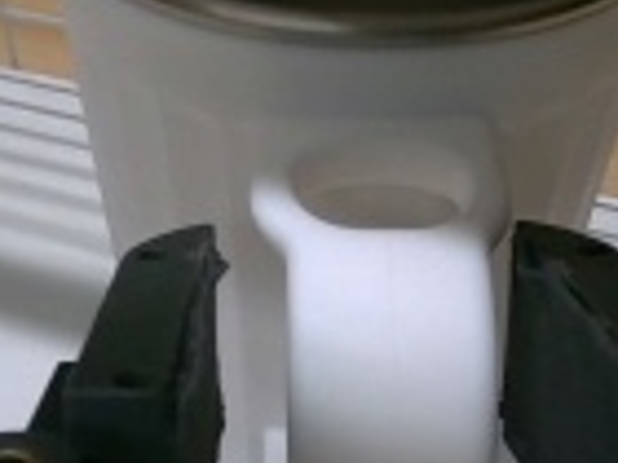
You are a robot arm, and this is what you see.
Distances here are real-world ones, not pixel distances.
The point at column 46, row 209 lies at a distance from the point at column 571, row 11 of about 154 mm.
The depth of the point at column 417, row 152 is 95 mm.
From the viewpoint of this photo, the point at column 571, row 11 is 108 mm away.
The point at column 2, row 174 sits 238 mm from the camera.
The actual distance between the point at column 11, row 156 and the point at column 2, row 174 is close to 7 mm.
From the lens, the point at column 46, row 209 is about 230 mm away.
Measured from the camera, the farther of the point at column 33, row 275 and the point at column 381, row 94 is the point at column 33, row 275.
